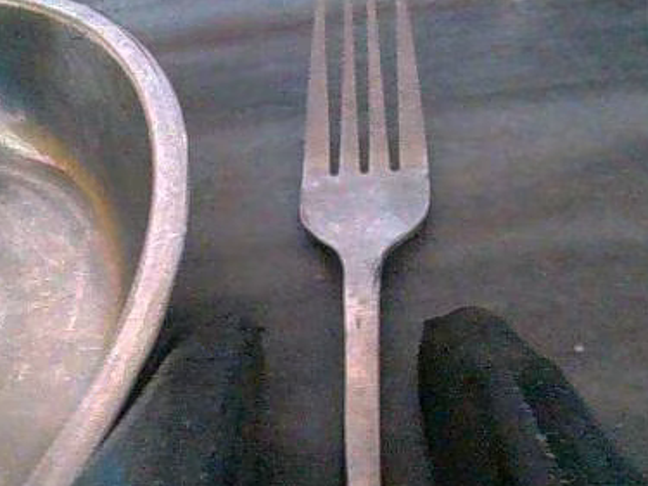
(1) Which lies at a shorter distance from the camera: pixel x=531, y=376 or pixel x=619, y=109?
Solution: Pixel x=531, y=376.
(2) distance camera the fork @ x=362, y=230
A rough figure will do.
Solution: 121 mm.
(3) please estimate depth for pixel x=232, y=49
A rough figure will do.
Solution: 175 mm.
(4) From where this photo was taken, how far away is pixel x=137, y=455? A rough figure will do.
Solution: 64 mm.
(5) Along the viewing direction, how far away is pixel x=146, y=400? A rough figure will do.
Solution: 72 mm.
